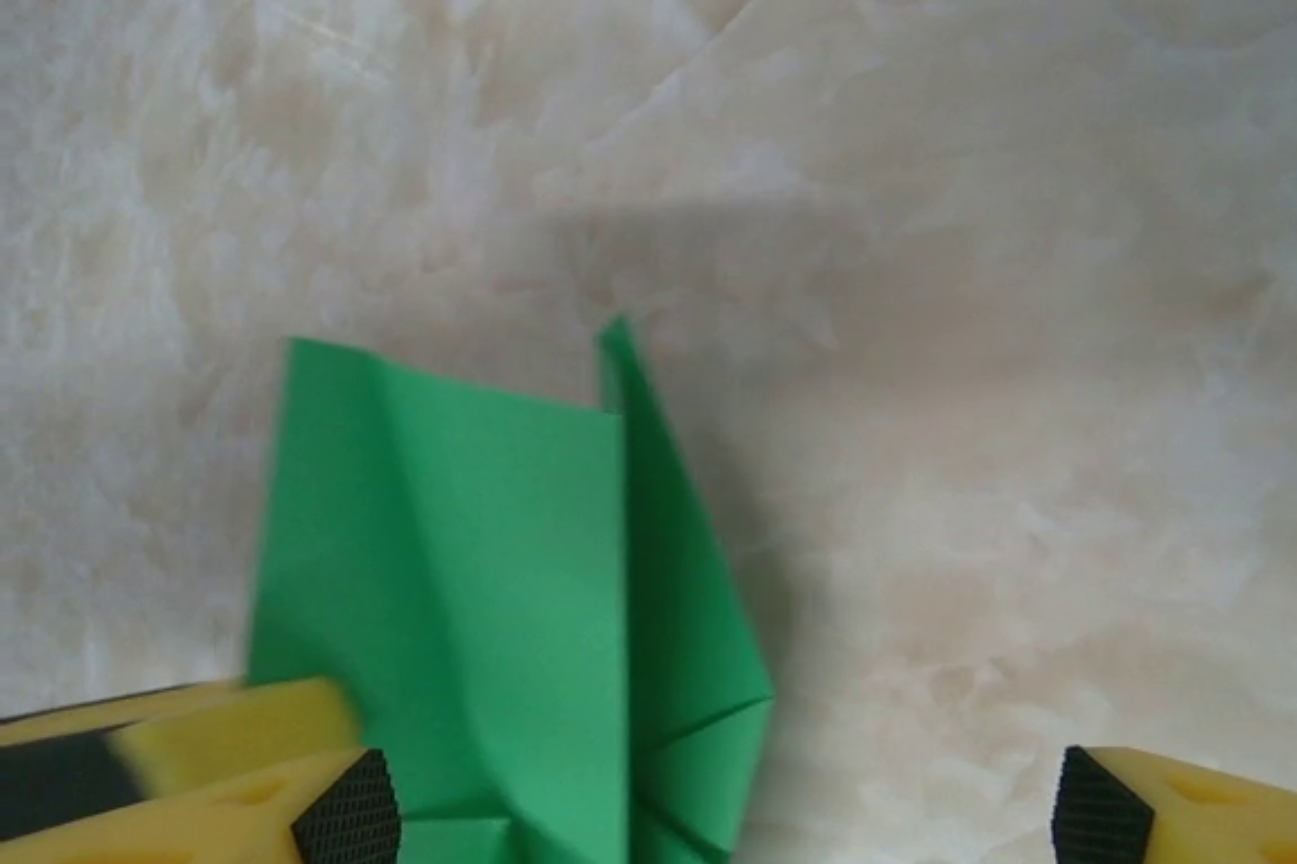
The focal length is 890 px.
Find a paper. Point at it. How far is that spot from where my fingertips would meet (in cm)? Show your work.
Where the fingertips would meet: pixel (728, 791), depth ≈ 9.3 cm
Paper: pixel (499, 565), depth ≈ 17.3 cm
Forward = object depth - fingertip depth = 17.3 - 9.3 = 8.0 cm
Right of the fingertips ≈ -4.4 cm
Down from the fingertips ≈ -1.4 cm
Distance = √(forward² + right² + down²) = √(8.0² + (-4.4)² + (-1.4)²) = 9.2 cm
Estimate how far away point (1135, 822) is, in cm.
7.7
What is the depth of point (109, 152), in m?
0.441
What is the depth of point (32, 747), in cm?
14.0
